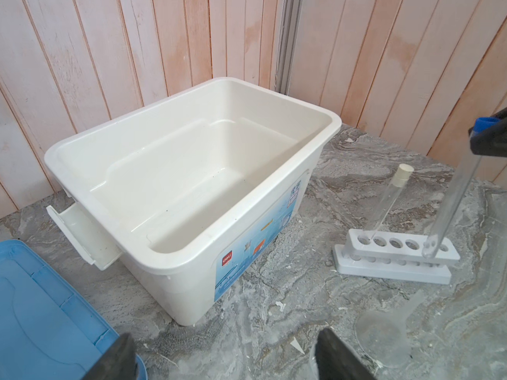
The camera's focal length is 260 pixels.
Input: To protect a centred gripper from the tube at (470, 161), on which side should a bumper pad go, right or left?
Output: Right.
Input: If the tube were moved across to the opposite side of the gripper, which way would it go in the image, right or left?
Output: Left.
